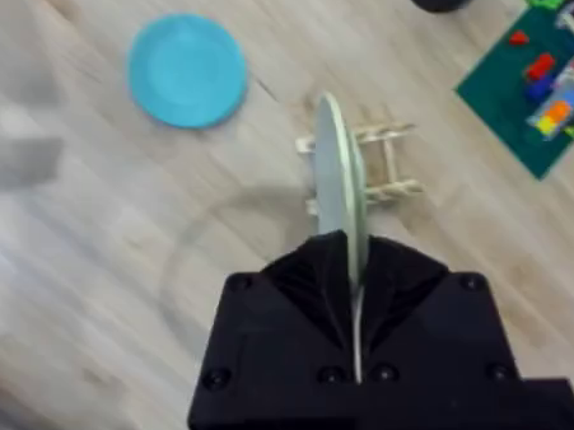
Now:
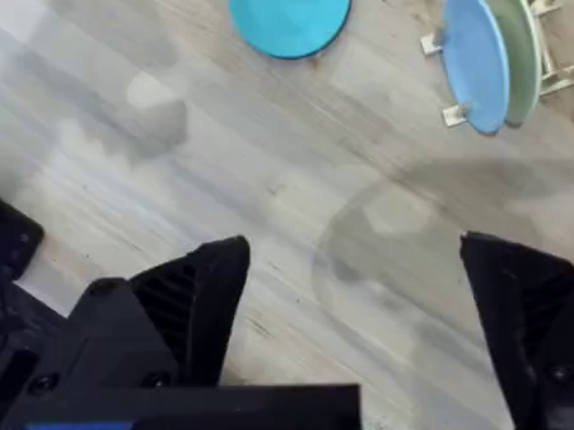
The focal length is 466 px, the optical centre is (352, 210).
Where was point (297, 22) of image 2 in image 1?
[190, 97]
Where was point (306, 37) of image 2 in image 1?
[196, 113]
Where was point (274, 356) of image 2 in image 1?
[107, 407]
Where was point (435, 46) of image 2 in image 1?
[307, 148]
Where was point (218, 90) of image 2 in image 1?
[97, 140]
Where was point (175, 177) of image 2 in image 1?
[30, 216]
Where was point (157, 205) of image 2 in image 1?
[2, 242]
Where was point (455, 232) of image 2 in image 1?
hidden
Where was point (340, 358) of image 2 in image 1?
[177, 410]
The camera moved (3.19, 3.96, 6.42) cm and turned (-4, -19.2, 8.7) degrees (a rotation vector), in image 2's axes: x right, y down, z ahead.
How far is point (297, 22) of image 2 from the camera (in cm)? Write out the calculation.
In image 1: (190, 97)
Lens distortion: small
With the camera's turn undone = (190, 97) rotated by (4, 19.2, -8.7) degrees = (334, 83)
Disparity in y = 83 - 22 = 61 px
Pixels from centre = 83 - 210 = -127 px
Depth = (focal length * move down - pixels from centre * move ahead) / disparity = (466 * 3.96 - (-127) * 6.42) / 61 = (1845.36 - (-815.34)) / 61 = 2660.7 / 61 = 43.6 cm
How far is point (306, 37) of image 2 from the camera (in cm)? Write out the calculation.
In image 1: (196, 113)
Lens distortion: small
With the camera's turn undone = (196, 113) rotated by (4, 19.2, -8.7) degrees = (341, 97)
Disparity in y = 97 - 37 = 60 px
Pixels from centre = 97 - 210 = -113 px
Depth = (focal length * move down - pixels from centre * move ahead) / disparity = (466 * 3.96 - (-113) * 6.42) / 60 = (1845.36 - (-725.46)) / 60 = 2570.82 / 60 = 42.8 cm
